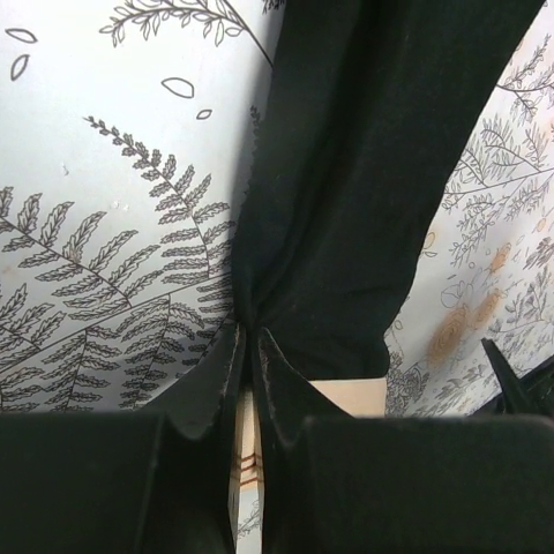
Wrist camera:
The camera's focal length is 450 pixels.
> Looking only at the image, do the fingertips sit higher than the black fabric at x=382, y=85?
No.
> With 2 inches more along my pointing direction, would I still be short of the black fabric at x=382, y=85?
No.
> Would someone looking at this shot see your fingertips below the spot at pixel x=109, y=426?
No.
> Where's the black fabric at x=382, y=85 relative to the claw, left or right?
Right.
